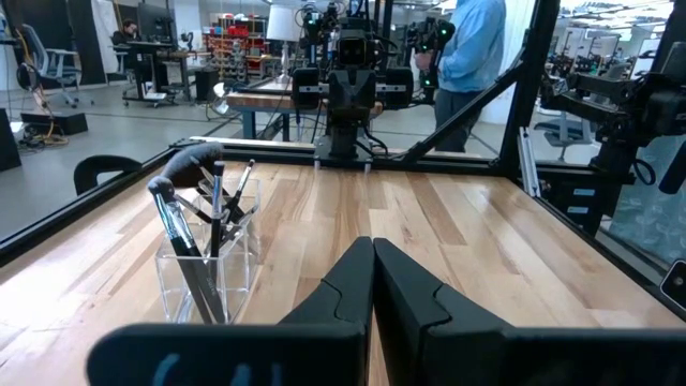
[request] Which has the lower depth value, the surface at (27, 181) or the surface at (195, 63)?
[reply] the surface at (27, 181)
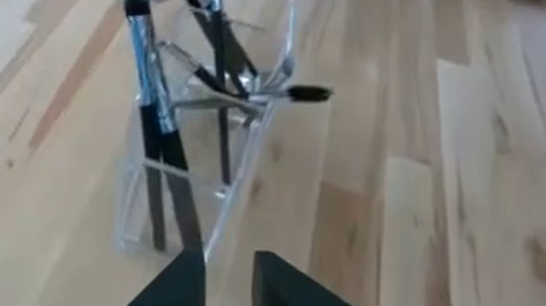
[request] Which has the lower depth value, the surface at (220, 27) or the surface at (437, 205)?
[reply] the surface at (220, 27)
